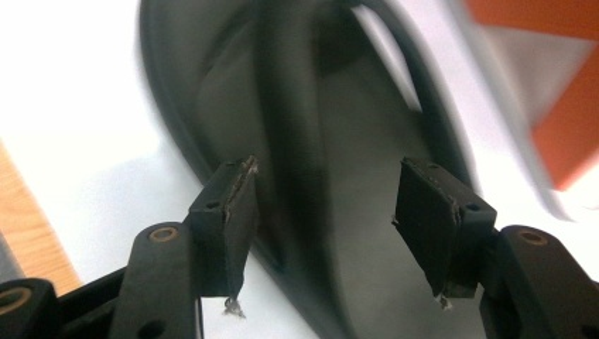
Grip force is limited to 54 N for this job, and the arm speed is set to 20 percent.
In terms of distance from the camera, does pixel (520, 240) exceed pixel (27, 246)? No.
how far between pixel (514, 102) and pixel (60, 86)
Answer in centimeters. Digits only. 24.8
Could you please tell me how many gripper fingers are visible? Two gripper fingers
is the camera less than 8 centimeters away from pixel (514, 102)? No.
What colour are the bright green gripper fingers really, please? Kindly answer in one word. Black
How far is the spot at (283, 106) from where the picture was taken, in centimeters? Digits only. 16.4
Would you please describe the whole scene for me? A gripper's dark fingers reach in from the bottom of the view towards a blurry dark grey item with black bands, lying on a white surface. Part of an orange-red object shows at the upper right, and a strip that looks like wood is at the left edge.
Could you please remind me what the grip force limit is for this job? 54 N
